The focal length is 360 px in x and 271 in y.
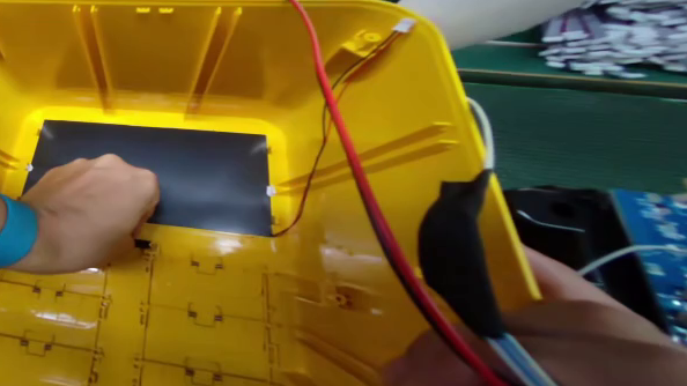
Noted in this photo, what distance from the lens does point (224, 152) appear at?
0.62m

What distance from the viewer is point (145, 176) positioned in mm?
197

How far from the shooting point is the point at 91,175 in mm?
177

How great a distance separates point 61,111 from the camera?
0.850 feet

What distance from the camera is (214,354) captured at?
0.28 metres

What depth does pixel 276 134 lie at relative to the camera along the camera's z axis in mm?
331
